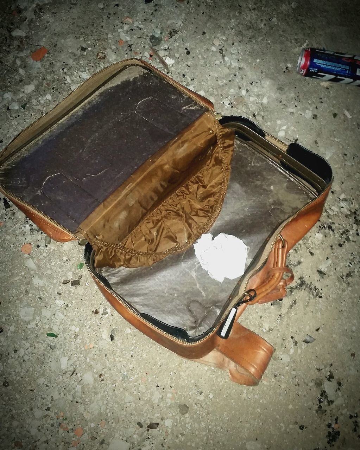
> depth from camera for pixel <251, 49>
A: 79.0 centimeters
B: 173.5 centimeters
A
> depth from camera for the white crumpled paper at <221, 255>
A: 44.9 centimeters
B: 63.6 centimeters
B
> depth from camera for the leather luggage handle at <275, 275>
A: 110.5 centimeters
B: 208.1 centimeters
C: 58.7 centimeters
C
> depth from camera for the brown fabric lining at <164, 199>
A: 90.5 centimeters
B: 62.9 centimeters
B
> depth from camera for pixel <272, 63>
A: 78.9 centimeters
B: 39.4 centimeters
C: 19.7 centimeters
A
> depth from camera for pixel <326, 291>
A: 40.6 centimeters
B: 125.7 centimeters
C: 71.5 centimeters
C
